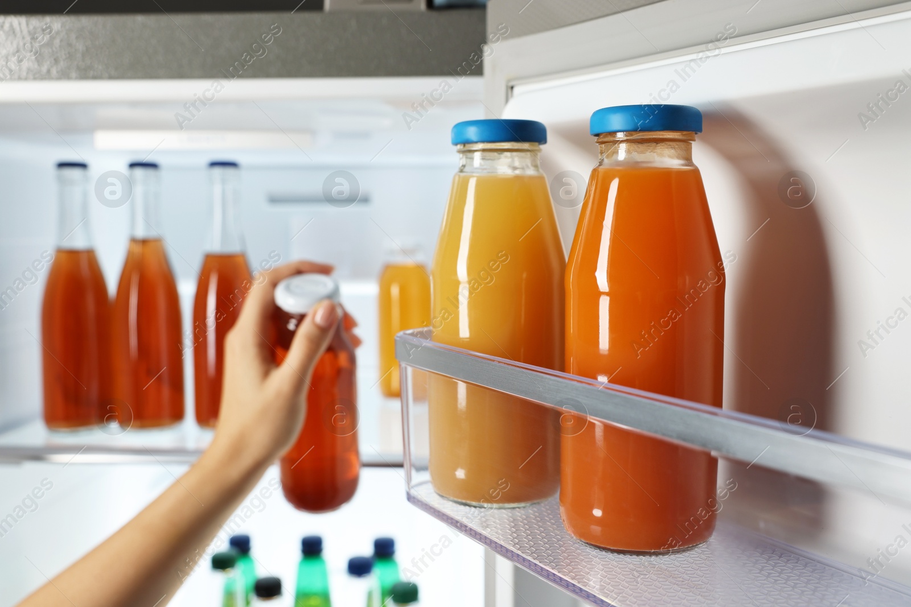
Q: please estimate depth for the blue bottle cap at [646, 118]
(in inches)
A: About 13.6 inches.
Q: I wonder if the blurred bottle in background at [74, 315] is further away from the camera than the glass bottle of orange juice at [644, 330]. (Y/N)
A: Y.
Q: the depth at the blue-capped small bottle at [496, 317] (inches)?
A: About 15.9 inches.
